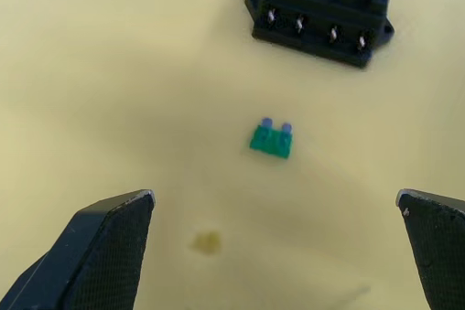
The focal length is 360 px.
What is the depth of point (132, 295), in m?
0.084
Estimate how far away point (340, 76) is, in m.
0.185
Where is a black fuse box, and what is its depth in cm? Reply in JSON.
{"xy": [320, 5], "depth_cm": 17.3}
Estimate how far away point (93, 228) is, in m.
0.070
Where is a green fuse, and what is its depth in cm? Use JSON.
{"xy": [272, 142], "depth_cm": 16.1}
